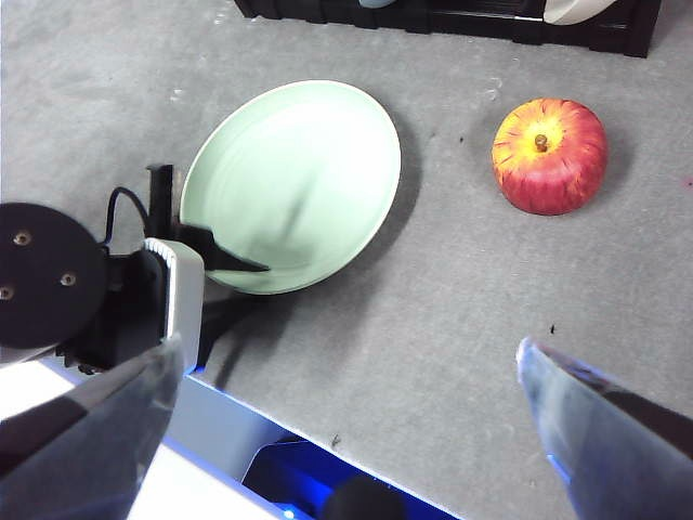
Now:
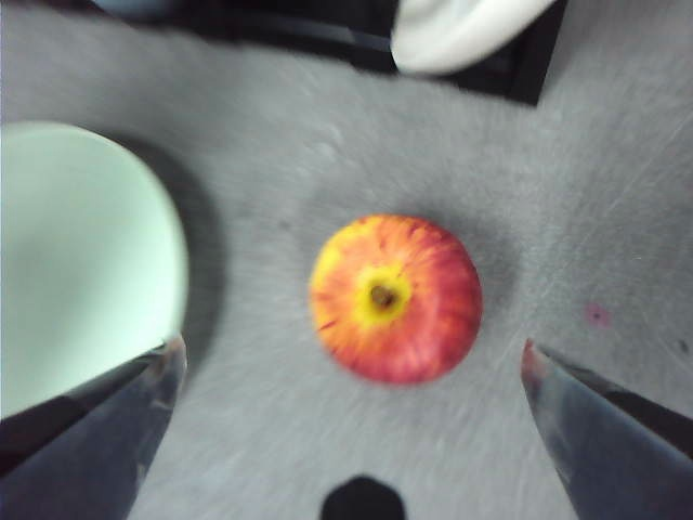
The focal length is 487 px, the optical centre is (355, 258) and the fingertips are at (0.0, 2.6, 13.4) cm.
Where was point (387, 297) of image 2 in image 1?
[546, 139]
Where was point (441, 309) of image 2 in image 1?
[582, 140]
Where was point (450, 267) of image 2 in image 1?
[588, 118]
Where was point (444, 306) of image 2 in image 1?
[584, 139]
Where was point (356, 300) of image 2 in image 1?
[526, 143]
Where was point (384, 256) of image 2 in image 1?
[545, 116]
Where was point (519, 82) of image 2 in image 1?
[633, 36]
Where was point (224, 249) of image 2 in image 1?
[420, 156]
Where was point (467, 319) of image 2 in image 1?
[598, 148]
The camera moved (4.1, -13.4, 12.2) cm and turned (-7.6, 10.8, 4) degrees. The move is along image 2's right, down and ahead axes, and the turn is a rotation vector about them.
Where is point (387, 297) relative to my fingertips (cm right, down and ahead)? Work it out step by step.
Same point in image 1: (546, 139)
Lens distortion: small
Without the rotation = (546, 139) rotated by (7.6, -10.8, -4) degrees = (441, 66)
Disparity in y = 66 − 297 = -231 px
Pixels from centre = 66 − 258 = -192 px
Depth = (focal length × move down − pixels from centre × move ahead) / disparity = (487 × (-13.4) − (-192) × 12.2) / (-231) = (-6525.8 − (-2342.4)) / (-231) = -4183.4 / (-231) = 18.1 cm
Right of the camera = (x − centre x) × depth / focal length = (387 − 355) × 18.1 / 487 = 1.2 cm
Down from the camera = (y − centre y) × depth / focal length = (297 − 258) × 18.1 / 487 = 1.4 cm
Offset = (right, down, depth) − fingertips = (1.2, 1.4, 18.1) − (0.0, 2.6, 13.4) = (1.2, -1.2, 4.7) cm
Between the fingers? no
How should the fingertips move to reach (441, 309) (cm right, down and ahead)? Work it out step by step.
Same point in image 1: (582, 140)
Lens distortion: small
Without the rotation = (582, 140) rotated by (7.6, -10.8, -4) degrees = (475, 67)
Disparity in y = 67 − 309 = -242 px
Pixels from centre = 67 − 258 = -191 px
Depth = (focal length × move down − pixels from centre × move ahead) / disparity = (487 × (-13.4) − (-191) × 12.2) / (-242) = (-6525.8 − (-2330.2)) / (-242) = -4195.6 / (-242) = 17.3 cm
Right of the camera = (x − centre x) × depth / focal length = (441 − 355) × 17.3 / 487 = 3.1 cm
Down from the camera = (y − centre y) × depth / focal length = (309 − 258) × 17.3 / 487 = 1.8 cm
Offset = (right, down, depth) − fingertips = (3.1, 1.8, 17.3) − (0.0, 2.6, 13.4) = (3.1, -0.8, 3.9) cm
Between the fingers? no
